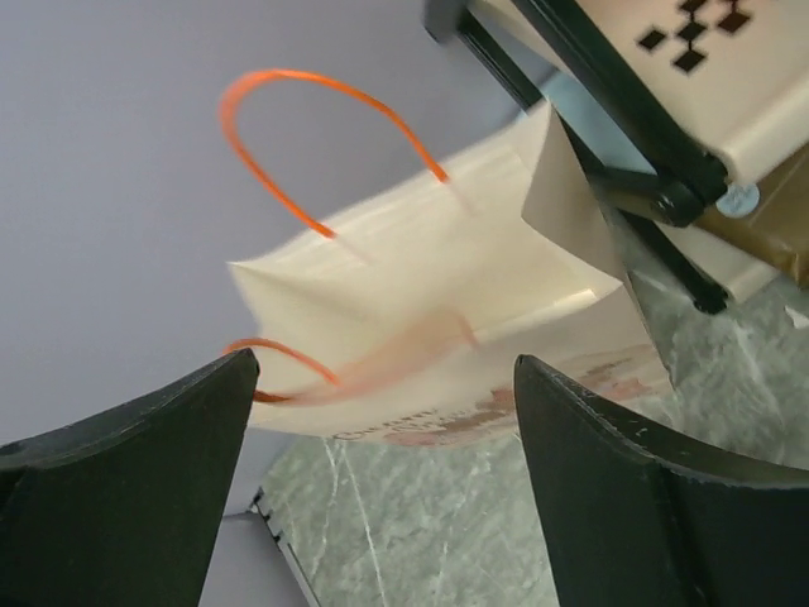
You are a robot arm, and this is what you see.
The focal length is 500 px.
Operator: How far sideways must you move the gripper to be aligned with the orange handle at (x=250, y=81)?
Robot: left by 9.8 cm
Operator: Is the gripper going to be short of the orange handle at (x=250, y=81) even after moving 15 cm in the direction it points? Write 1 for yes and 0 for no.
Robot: 1
